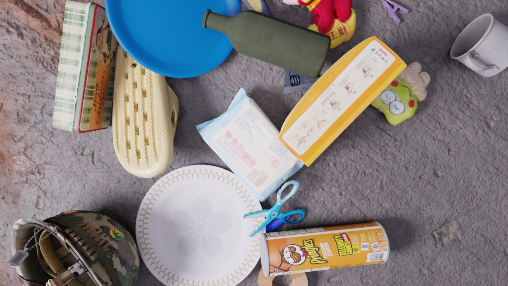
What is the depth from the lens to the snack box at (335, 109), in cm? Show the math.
Edge pixels: (388, 47), (288, 148)
Actual size parallel to the image plane ≈ 22.5 cm
Size in pixels = sqrt((388 - 288)^2 + (148 - 47)^2) = 142 px
Focal length ≈ 360 px
Distance = focal length * actual size / size in pixels = 360 * 22.5 / 142 = 57.0 cm
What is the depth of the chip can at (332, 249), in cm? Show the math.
Edge pixels: (260, 255), (388, 240)
Actual size parallel to the image plane ≈ 22.9 cm
Size in pixels = sqrt((388 - 260)^2 + (255 - 240)^2) = 129 px
Distance = focal length * actual size / size in pixels = 360 * 22.9 / 129 = 63.9 cm
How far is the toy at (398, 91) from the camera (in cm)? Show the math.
Edge pixels: (427, 72), (384, 116)
Actual size parallel to the image plane ≈ 10.7 cm
Size in pixels = sqrt((427 - 384)^2 + (116 - 72)^2) = 62 px
Distance = focal length * actual size / size in pixels = 360 * 10.7 / 62 = 62.1 cm
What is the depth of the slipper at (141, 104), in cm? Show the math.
Edge pixels: (119, 46), (153, 177)
Actual size parallel to the image plane ≈ 23.6 cm
Size in pixels = sqrt((153 - 119)^2 + (177 - 46)^2) = 135 px
Distance = focal length * actual size / size in pixels = 360 * 23.6 / 135 = 62.9 cm
